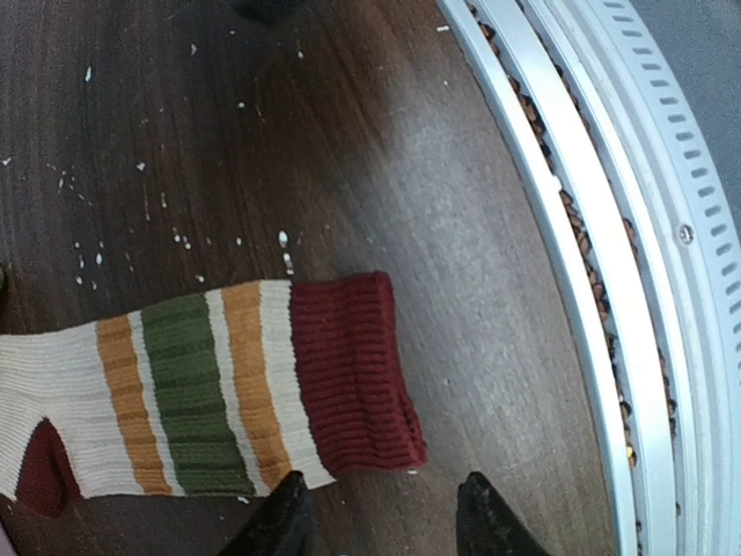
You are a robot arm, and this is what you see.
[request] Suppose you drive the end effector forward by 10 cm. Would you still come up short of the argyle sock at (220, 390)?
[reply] no
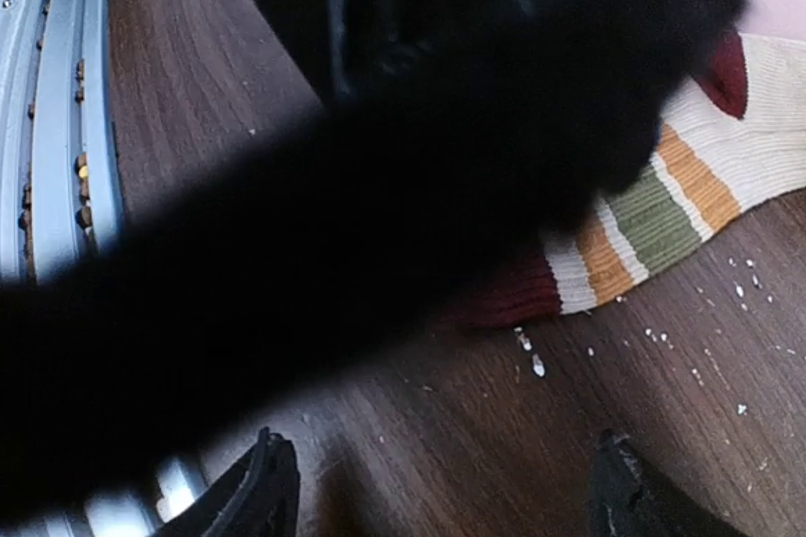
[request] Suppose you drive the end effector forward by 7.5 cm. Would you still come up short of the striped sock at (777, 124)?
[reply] yes
